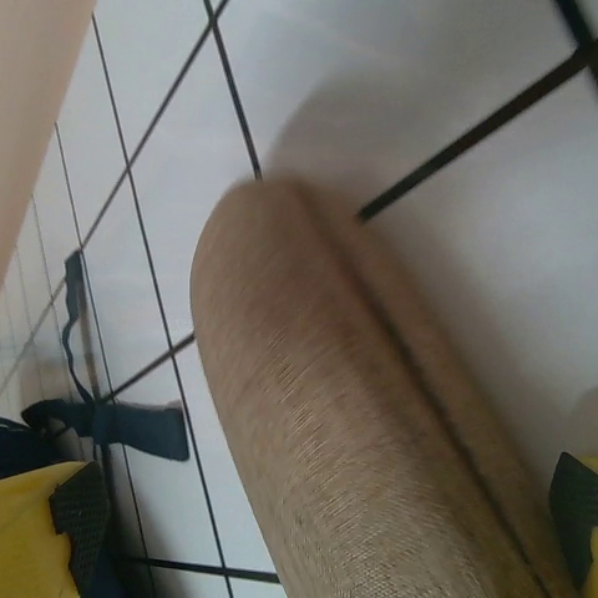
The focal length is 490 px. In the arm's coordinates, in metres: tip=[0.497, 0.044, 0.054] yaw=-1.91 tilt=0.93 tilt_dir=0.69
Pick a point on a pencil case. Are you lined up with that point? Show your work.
Pencil case: pixel (318, 411)
Where the gripper would land if lowered vertically: (364, 472)
Offset right in the image ≈ -0.012 m
Offset up in the image ≈ 0.011 m
Image right, in the arm's axes = (cos(yaw), sin(yaw)) = (cos(-1.91), sin(-1.91)) = (-0.333, -0.943)
Image up, in the arm's axes = (-sin(yaw), cos(yaw)) = (0.943, -0.333)
Move = offset right · image right + offset up · image up = -0.012 · (-0.333, -0.943) + 0.011 · (0.943, -0.333) = (0.014, 0.008) m
Goal = tip + move = (0.497, 0.044) + (0.014, 0.008) = (0.511, 0.052) m
Distance to move = √(0.014² + 0.008²) = 0.016 m
Lined up (within 0.02 m)? 0.016 < 0.02, so yes
